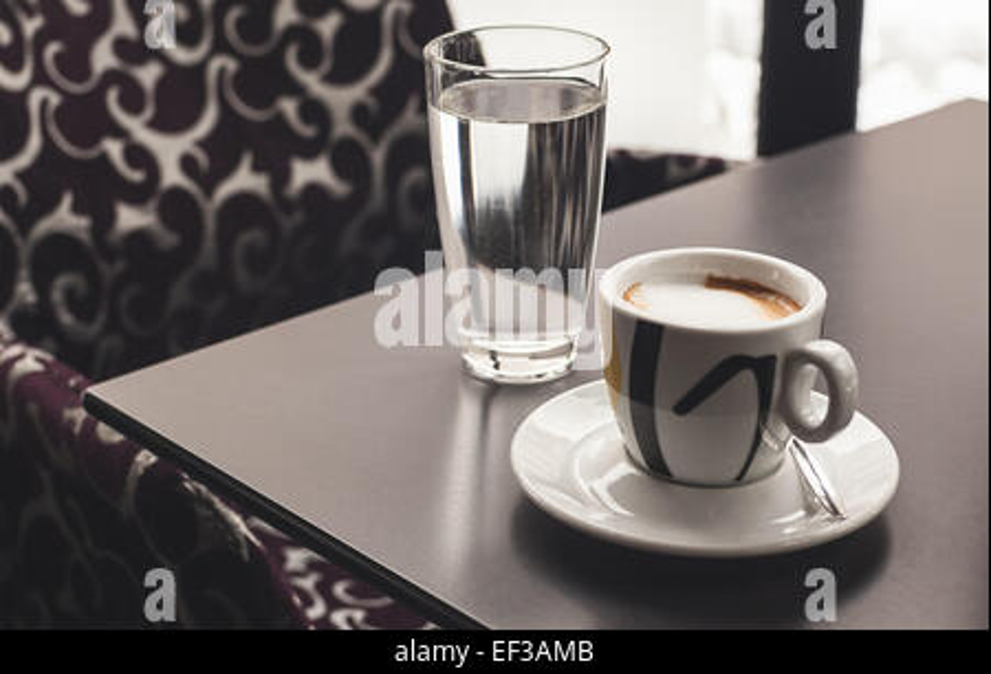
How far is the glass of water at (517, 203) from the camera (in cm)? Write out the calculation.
Endpoints: (517, 24), (517, 383)
True size ≈ 15.7 cm
Apparent size = 383 − 24 = 359 px
Focal length ≈ 2400 px
Distance = focal length × true size ÷ apparent size = 2400 × 15.7 ÷ 359 = 105.0 cm
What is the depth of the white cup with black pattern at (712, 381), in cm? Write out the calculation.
Endpoints: (603, 370), (857, 370)
True size ≈ 9.9 cm
Apparent size = 857 − 603 = 254 px
Distance = focal length × true size ÷ apparent size = 2400 × 9.9 ÷ 254 = 93.5 cm
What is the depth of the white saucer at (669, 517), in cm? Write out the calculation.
Endpoints: (510, 447), (893, 498)
True size ≈ 15.3 cm
Apparent size = √((893 − 510)² + (498 − 447)²) = 386 px
Distance = focal length × true size ÷ apparent size = 2400 × 15.3 ÷ 386 = 95.1 cm
